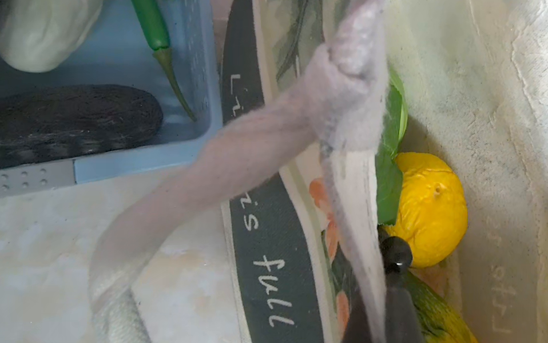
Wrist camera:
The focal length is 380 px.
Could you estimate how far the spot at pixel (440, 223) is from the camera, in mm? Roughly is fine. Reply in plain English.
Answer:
Measured from the camera, the spot at pixel (440, 223) is 234 mm away.
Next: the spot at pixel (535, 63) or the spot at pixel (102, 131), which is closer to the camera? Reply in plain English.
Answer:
Weighing the spot at pixel (535, 63) against the spot at pixel (102, 131) for camera distance, the nearer is the spot at pixel (535, 63).
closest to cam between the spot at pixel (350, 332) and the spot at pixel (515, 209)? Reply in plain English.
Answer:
Looking at the spot at pixel (350, 332) and the spot at pixel (515, 209), what sits nearer the lens is the spot at pixel (350, 332).
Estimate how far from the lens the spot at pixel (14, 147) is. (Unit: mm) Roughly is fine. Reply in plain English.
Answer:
The picture puts the spot at pixel (14, 147) at a depth of 244 mm.
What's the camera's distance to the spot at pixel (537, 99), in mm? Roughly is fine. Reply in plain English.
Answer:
The range from the camera to the spot at pixel (537, 99) is 185 mm.
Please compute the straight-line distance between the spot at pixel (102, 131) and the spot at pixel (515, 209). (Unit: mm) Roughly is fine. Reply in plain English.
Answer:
The actual distance between the spot at pixel (102, 131) and the spot at pixel (515, 209) is close to 253 mm.
